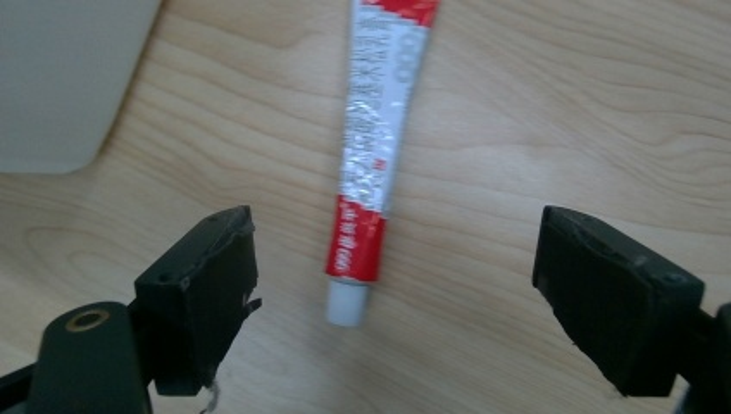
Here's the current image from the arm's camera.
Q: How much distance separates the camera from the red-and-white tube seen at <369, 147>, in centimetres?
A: 13.7 cm
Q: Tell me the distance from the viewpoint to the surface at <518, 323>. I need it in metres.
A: 0.152 m
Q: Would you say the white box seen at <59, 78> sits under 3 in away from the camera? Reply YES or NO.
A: NO
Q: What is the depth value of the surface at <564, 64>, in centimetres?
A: 14.8 cm
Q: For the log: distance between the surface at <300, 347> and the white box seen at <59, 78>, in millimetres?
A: 127 mm
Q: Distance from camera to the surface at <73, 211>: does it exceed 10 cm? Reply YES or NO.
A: YES
